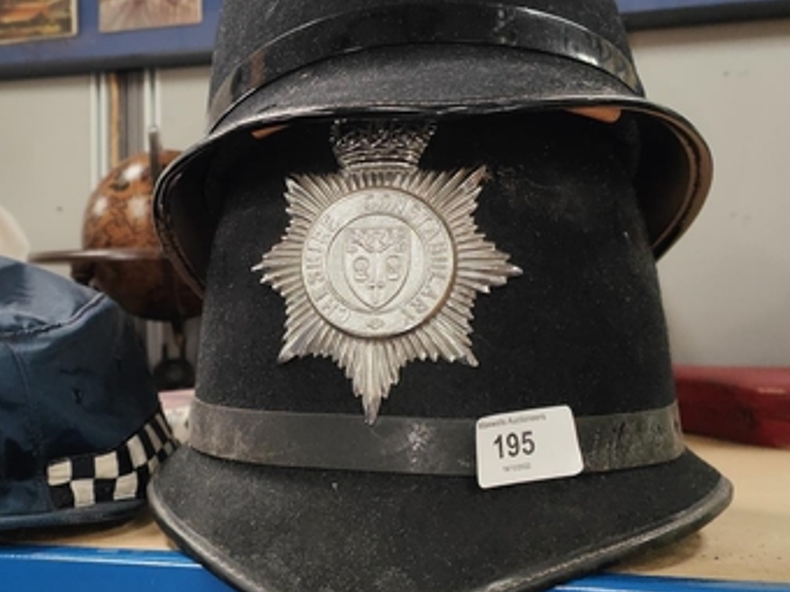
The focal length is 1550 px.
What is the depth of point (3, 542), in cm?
68.5
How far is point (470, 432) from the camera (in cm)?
63.0
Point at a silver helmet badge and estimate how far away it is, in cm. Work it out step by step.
Location: (382, 258)
Opposite edges: (365, 416), (396, 124)
Size in the image = sqrt((396 - 365)^2 + (416 - 124)^2) = 294 px
Physical size: about 12.4 cm
Distance from the camera = focal length * physical size / size in the image = 1550 * 12.4 / 294 = 65.4 cm
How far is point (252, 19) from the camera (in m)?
0.733
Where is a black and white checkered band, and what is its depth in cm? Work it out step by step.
Location: (112, 470)
Opposite edges: (52, 500), (173, 437)
Size in the image = sqrt((173 - 52)^2 + (500 - 437)^2) = 136 px
Physical size: about 6.2 cm
Distance from the camera = focal length * physical size / size in the image = 1550 * 6.2 / 136 = 70.7 cm
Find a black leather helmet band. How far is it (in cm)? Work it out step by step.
Location: (412, 439)
Opposite edges: (189, 439), (681, 444)
Size in the image = sqrt((681 - 189)^2 + (444 - 439)^2) = 492 px
Physical size: about 20.4 cm
Distance from the camera = focal length * physical size / size in the image = 1550 * 20.4 / 492 = 64.3 cm
